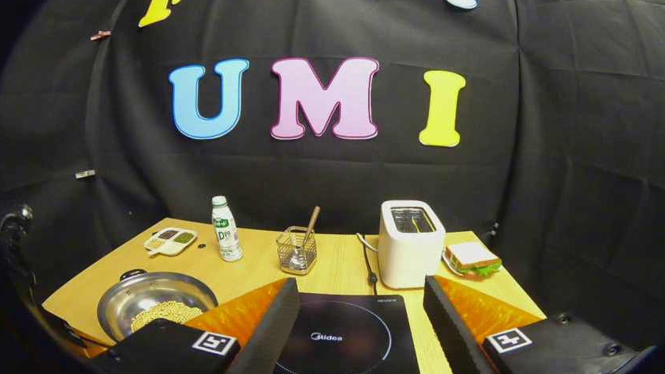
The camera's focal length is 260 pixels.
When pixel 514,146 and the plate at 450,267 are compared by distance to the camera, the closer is the plate at 450,267.
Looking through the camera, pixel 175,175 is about 864 mm away.
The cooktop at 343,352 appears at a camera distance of 309 mm.
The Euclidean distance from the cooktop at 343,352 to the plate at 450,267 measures 380 mm.
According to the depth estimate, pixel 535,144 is 773 mm from the camera.
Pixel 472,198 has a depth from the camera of 939 mm.
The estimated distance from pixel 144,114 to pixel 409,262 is 1041 mm.
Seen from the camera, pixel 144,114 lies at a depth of 750 mm.
